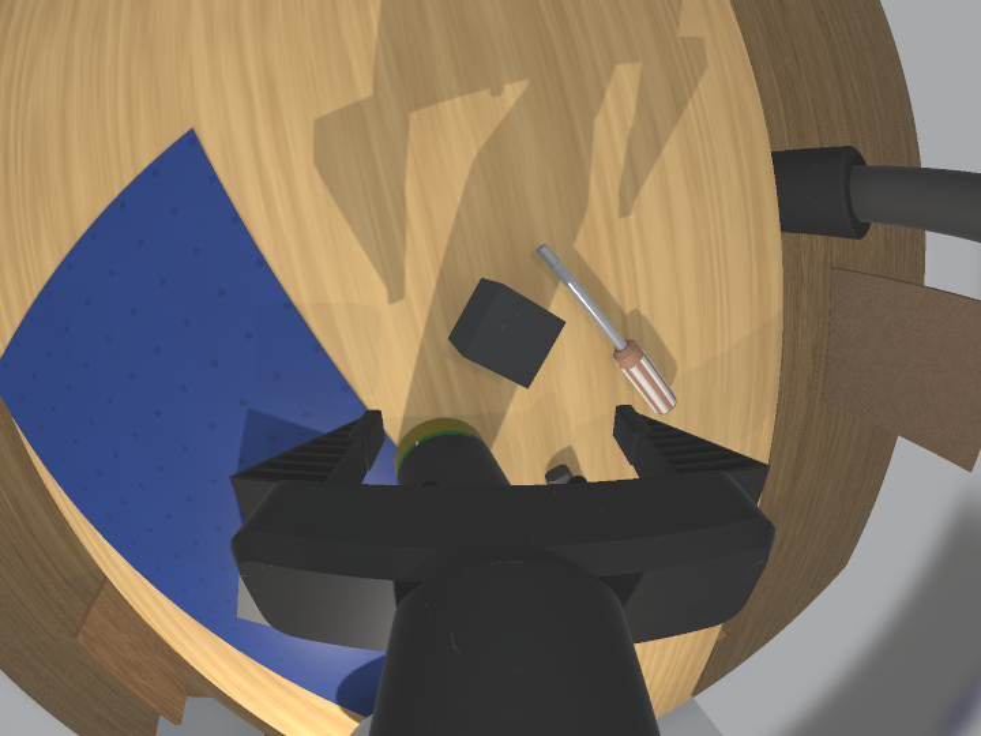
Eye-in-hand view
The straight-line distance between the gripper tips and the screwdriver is 9.1 centimetres.
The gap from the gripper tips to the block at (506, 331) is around 3.7 centimetres.
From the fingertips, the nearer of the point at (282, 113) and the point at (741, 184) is the point at (282, 113).
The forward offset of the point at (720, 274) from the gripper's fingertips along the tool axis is 9.6 centimetres.
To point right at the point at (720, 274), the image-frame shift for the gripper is up.
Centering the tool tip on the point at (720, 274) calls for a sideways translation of 14.6 centimetres right.
